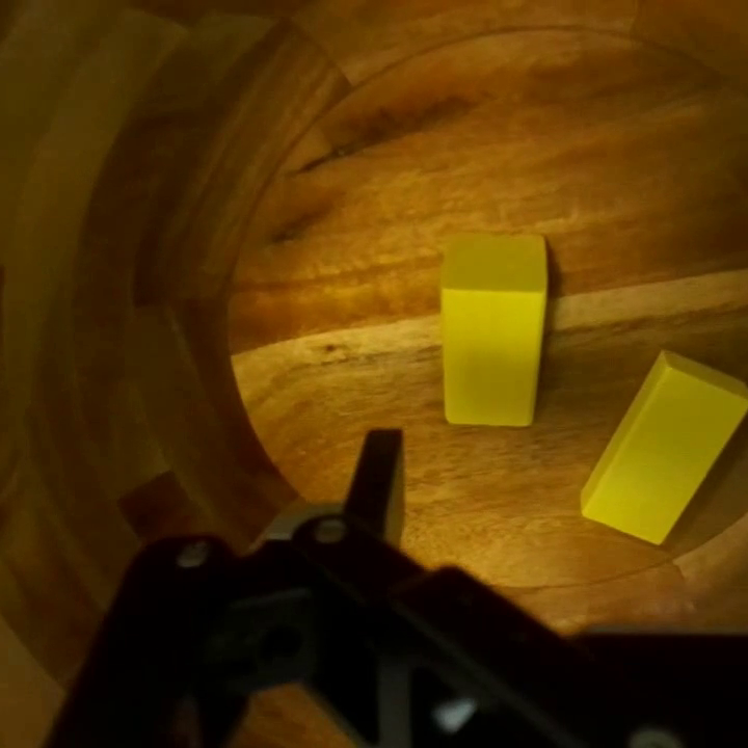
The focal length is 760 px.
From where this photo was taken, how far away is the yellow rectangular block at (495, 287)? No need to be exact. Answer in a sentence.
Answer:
The yellow rectangular block at (495, 287) sits 21 cm from the camera.
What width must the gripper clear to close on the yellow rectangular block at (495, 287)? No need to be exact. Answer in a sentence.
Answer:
To fit around the yellow rectangular block at (495, 287), the fingers should spread 3 cm.
